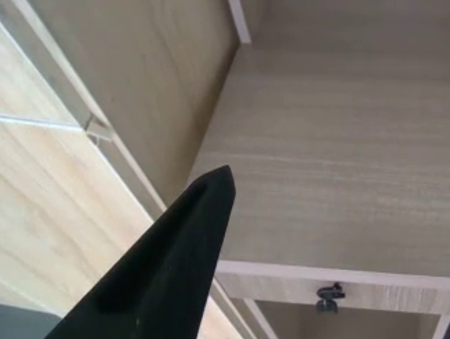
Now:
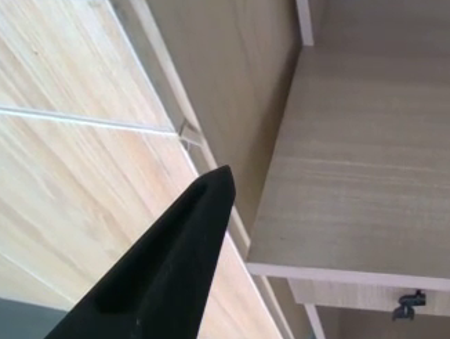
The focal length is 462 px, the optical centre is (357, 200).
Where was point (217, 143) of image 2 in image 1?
[133, 138]
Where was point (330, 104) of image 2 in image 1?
[261, 100]
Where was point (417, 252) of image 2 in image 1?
[331, 244]
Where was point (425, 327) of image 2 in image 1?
[387, 323]
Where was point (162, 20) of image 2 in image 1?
[49, 15]
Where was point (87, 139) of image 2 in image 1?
[0, 134]
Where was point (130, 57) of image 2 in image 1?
[17, 52]
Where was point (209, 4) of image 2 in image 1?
[113, 1]
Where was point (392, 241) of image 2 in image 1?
[307, 234]
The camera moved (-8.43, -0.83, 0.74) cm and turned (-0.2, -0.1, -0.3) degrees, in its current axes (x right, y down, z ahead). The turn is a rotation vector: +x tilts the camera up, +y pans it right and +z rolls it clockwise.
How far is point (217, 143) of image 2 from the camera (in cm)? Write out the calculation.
In image 1: (133, 138)
Lens distortion: small
With the camera's turn undone = (133, 138) rotated by (0.2, 0.1, 0.3) degrees = (134, 135)
Shift in x = 134 - 217 = -83 px
Pixels from centre = 134 - 357 = -223 px
Depth = (focal length · move right - pixels from centre · move ahead) / shift = (462 · (-8.43) - (-223) · 0.74) / (-83) = (-3894.66 - (-165.02)) / (-83) = -3729.64 / (-83) = 44.9 cm
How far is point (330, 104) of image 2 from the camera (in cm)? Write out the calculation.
In image 1: (261, 100)
Lens distortion: small
With the camera's turn undone = (261, 100) rotated by (0.2, 0.1, 0.3) degrees = (262, 98)
Shift in x = 262 - 330 = -68 px
Pixels from centre = 262 - 357 = -95 px
Depth = (focal length · move right - pixels from centre · move ahead) / shift = (462 · (-8.43) - (-95) · 0.74) / (-68) = (-3894.66 - (-70.3)) / (-68) = -3824.36 / (-68) = 56.2 cm
